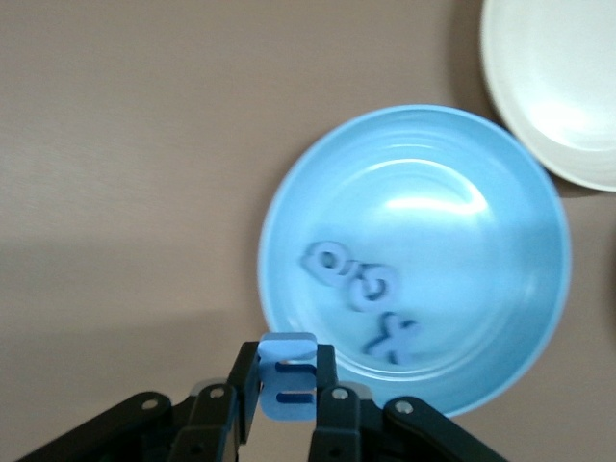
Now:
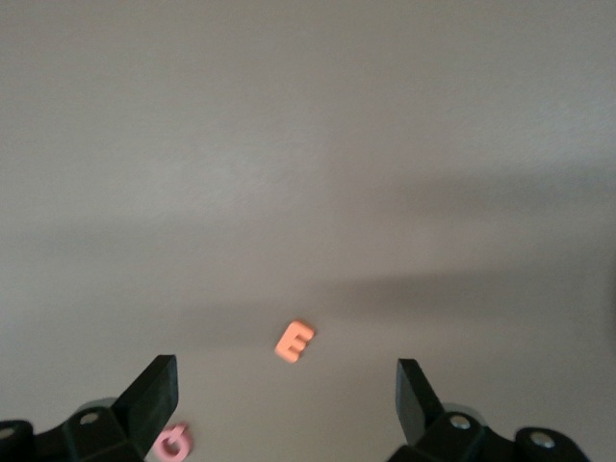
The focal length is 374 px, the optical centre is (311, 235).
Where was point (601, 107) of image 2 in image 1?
[223, 39]
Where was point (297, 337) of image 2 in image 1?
out of view
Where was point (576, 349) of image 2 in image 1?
[199, 316]
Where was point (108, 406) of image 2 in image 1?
on the gripper
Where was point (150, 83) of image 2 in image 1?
out of view
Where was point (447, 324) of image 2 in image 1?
[46, 281]
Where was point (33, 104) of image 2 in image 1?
out of view
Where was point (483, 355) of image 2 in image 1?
[92, 322]
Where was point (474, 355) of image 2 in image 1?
[81, 321]
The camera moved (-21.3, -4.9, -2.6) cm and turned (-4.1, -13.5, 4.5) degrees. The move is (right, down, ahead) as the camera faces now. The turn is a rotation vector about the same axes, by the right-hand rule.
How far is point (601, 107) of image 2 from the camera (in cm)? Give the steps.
Same point in image 1: (223, 39)
Lens distortion: small
With the camera's turn undone = (223, 39) rotated by (4.1, 13.5, -4.5) degrees = (295, 15)
Shift in x = 295 − 601 = -306 px
Pixels from centre = 295 − 311 = -16 px
Depth = (focal length × move right − pixels from centre × move ahead) / shift = (374 × (-21.3) − (-16) × (-2.6)) / (-306) = (-7966.2 − 41.6) / (-306) = -8007.8 / (-306) = 26.2 cm
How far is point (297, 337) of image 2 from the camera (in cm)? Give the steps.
Same point in image 1: out of view, so can't triangulate
Estimated depth ≈ 30.8 cm
